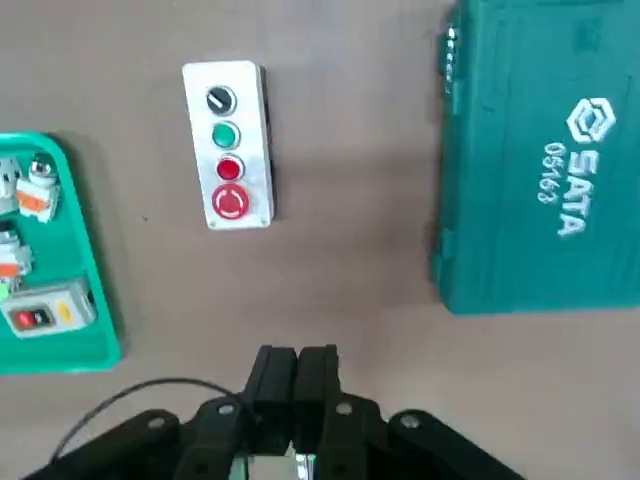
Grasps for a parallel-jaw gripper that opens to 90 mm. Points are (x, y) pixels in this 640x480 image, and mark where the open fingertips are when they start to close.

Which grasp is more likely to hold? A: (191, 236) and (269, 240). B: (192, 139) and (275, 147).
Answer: B

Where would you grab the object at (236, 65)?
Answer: [[192, 150], [275, 147]]

